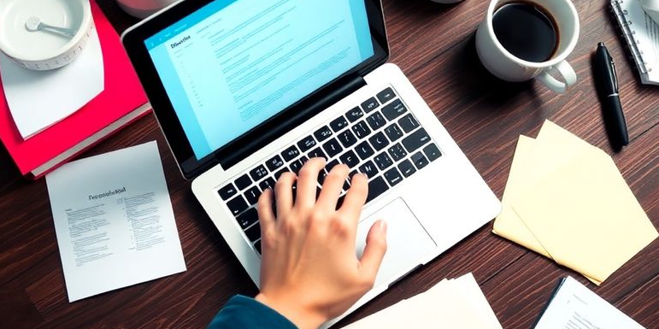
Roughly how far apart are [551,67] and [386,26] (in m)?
0.21

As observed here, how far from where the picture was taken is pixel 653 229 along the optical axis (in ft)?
2.70

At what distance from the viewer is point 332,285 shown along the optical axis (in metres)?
0.71

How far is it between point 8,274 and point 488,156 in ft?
1.94

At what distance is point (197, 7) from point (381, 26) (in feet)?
0.75

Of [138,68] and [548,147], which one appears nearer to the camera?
[138,68]

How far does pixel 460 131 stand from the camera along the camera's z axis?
0.83 m

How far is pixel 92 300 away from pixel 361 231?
12.7 inches

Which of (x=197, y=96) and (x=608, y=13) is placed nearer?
(x=197, y=96)

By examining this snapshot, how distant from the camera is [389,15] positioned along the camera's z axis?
0.86 metres

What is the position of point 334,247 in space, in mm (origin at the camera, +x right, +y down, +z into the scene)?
(6, 89, 714)

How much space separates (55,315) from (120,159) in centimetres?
19

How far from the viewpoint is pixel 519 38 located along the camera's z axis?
2.65 feet

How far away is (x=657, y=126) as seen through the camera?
0.85 m

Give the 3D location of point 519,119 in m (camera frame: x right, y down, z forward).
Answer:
(0.24, -0.06, 0.84)

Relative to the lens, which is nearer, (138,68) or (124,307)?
(138,68)

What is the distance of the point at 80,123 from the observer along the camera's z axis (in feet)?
2.56

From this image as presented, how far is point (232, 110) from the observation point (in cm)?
74

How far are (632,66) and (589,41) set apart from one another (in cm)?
7

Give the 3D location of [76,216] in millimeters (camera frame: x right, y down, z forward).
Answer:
(-296, 61, 791)

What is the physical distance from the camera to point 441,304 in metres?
0.77
